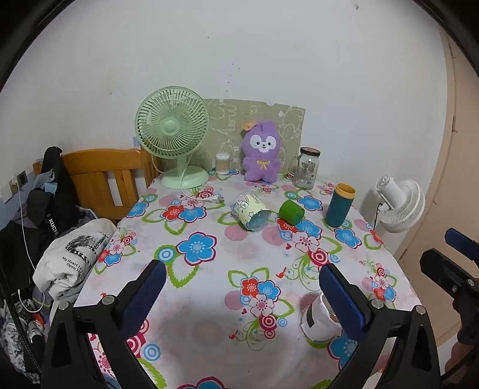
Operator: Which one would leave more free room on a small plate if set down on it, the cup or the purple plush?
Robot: the cup
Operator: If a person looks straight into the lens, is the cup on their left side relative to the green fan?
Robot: yes
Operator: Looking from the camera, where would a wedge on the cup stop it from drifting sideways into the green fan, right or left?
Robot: left
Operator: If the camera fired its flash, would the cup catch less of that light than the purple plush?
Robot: no
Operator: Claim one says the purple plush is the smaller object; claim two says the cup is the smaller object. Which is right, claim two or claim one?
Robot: claim two
